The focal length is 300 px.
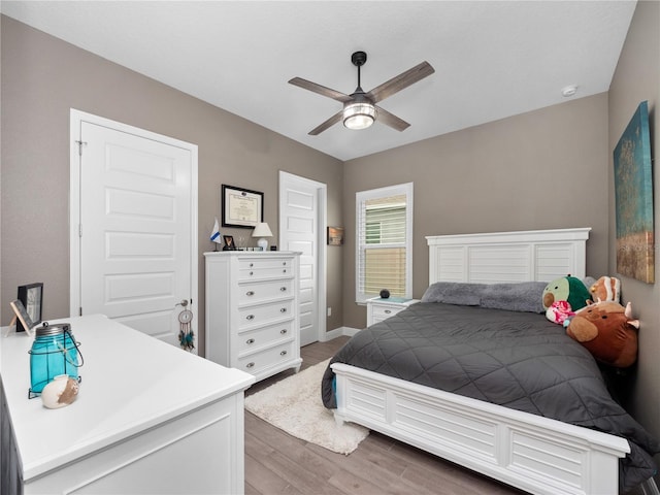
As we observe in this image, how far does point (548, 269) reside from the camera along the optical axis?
2986mm

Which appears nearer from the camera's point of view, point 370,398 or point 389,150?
point 370,398

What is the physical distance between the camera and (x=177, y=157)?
2678mm

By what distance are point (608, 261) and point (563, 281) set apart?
676mm

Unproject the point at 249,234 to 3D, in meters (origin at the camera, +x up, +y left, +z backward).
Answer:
(0.14, 0.88, -3.29)

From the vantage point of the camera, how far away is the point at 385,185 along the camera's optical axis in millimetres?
4254

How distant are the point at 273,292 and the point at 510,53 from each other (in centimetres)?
275

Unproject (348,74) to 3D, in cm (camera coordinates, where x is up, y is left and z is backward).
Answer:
(140, -15, -245)

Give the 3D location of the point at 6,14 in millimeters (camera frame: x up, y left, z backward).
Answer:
(1435, 1996, -1863)

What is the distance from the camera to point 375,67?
235cm

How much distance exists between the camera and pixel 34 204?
76.9 inches

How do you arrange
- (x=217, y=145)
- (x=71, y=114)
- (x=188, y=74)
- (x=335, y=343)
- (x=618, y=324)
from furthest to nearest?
1. (x=335, y=343)
2. (x=217, y=145)
3. (x=188, y=74)
4. (x=71, y=114)
5. (x=618, y=324)

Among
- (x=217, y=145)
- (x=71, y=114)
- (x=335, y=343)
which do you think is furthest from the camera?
(x=335, y=343)

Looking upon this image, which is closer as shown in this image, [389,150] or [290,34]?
[290,34]

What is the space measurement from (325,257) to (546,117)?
2.97 meters

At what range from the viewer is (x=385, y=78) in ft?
8.18

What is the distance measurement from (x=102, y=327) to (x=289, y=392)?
1617 mm

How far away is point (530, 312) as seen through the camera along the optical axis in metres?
2.63

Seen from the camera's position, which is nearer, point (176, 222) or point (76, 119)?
point (76, 119)

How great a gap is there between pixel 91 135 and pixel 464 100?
3177mm

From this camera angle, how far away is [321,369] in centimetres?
321

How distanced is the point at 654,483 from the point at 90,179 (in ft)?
12.3

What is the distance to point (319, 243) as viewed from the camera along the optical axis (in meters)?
4.33
